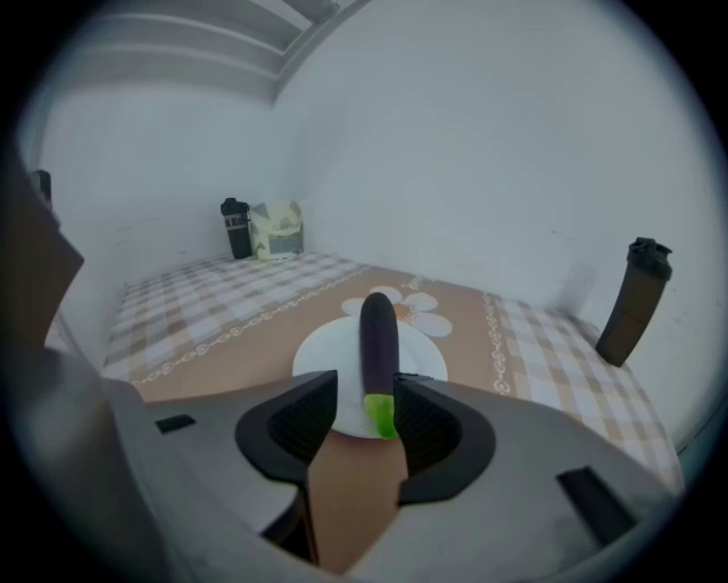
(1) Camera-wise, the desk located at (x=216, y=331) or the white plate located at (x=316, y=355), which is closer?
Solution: white plate
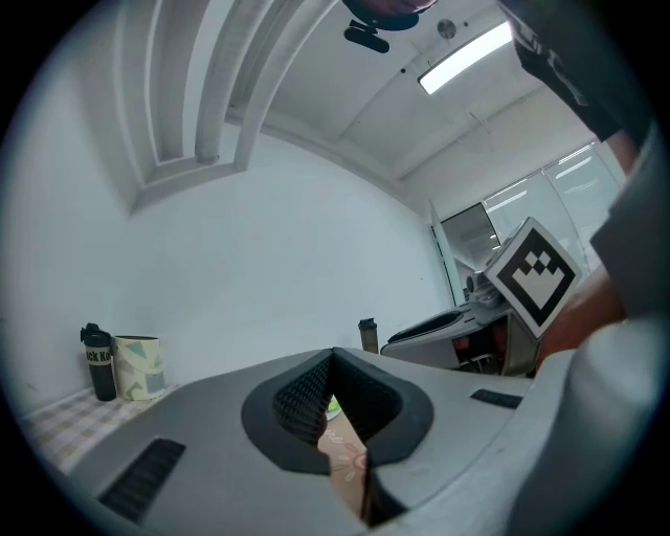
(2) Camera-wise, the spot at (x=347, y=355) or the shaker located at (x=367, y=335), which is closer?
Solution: spot at (x=347, y=355)
